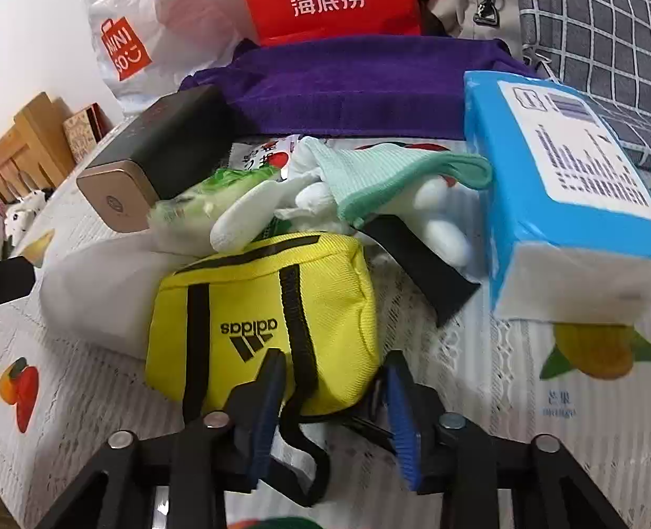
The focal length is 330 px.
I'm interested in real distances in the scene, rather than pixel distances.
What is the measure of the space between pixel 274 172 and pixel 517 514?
0.201 meters

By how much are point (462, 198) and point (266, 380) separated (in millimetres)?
154

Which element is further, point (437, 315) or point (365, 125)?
point (365, 125)

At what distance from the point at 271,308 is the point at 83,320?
0.110 meters

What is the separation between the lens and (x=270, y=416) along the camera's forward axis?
0.278 feet

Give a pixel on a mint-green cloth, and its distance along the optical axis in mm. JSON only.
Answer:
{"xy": [380, 175], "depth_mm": 118}

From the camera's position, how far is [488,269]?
0.145 metres

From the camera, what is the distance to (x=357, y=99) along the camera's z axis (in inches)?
8.66

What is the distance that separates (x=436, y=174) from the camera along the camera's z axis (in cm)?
11.5

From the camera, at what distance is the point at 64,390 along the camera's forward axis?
14.7 cm

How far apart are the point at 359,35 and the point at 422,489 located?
17.63 inches

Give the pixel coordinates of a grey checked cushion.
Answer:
[597, 18]

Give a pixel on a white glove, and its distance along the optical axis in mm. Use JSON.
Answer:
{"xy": [243, 218], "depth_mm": 134}

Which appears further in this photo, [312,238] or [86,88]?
[86,88]

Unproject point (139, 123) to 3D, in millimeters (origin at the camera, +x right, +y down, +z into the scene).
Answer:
(-151, -115, 215)

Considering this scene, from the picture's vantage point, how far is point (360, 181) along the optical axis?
119mm

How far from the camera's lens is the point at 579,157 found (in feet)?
0.352

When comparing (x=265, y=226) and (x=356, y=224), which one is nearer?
(x=356, y=224)

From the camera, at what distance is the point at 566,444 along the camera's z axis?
8.9 centimetres

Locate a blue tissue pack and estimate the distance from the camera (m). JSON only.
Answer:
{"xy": [561, 181], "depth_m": 0.101}

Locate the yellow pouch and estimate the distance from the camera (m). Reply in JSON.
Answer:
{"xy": [265, 318], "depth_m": 0.122}

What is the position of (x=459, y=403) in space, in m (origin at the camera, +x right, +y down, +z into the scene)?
(0.053, 0.055, 0.113)
